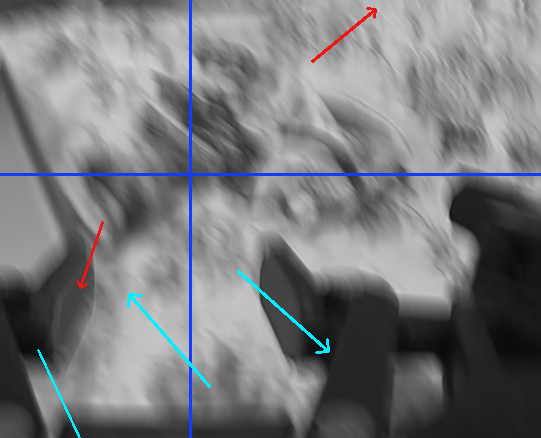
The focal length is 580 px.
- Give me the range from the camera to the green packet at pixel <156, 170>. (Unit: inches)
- Approx. 10.6 inches.
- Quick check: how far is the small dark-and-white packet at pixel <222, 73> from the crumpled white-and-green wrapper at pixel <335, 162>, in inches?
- Approx. 3.5 inches.
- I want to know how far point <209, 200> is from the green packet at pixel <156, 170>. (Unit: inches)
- Approx. 1.2 inches.
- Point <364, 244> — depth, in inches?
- Approx. 10.7 inches.
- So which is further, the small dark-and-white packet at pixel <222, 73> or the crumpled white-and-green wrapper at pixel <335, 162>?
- The small dark-and-white packet.
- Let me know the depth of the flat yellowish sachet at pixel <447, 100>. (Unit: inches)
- Approx. 12.4 inches.
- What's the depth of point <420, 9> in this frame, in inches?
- Approx. 15.7 inches.
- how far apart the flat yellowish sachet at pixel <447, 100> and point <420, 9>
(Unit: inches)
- Approx. 4.8 inches.
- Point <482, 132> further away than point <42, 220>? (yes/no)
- Yes.
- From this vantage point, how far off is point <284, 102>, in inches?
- Approx. 13.0 inches.
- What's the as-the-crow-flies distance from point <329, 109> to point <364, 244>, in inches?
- Approx. 3.1 inches.
